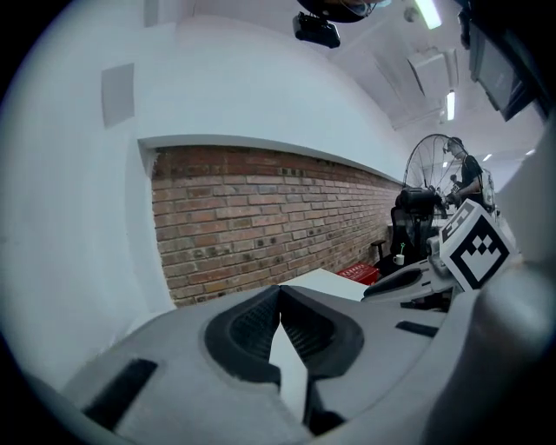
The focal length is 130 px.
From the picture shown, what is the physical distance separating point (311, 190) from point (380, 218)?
4.187 ft

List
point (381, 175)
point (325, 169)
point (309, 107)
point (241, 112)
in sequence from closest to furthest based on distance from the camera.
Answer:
point (241, 112)
point (309, 107)
point (325, 169)
point (381, 175)

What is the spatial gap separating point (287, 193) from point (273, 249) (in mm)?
354

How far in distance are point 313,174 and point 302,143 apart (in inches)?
10.80

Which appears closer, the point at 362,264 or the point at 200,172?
the point at 200,172

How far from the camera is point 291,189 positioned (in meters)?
0.83

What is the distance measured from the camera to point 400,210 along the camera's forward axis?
4.052ft

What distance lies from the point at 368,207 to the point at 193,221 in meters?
1.63

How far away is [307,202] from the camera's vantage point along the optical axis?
891 millimetres

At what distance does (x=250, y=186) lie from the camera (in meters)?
0.70

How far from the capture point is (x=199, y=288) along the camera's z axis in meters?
0.56

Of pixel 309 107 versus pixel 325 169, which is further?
pixel 325 169

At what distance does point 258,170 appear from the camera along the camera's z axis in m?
0.73

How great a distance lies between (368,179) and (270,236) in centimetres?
142.3

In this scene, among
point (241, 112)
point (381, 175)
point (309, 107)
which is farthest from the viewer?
point (381, 175)

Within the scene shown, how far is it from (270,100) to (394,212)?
169.7cm

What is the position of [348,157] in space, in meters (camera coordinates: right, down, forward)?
(0.575, -0.519, 0.928)

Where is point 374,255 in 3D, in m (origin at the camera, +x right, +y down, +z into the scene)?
(1.191, 0.423, 1.371)

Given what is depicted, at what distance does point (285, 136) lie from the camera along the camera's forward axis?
2.117 ft

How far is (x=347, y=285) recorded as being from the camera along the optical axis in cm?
43.5

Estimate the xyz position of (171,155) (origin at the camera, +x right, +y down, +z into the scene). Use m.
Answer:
(-0.534, -0.335, 0.511)

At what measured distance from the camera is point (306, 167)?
35.31 inches

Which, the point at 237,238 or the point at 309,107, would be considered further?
the point at 309,107
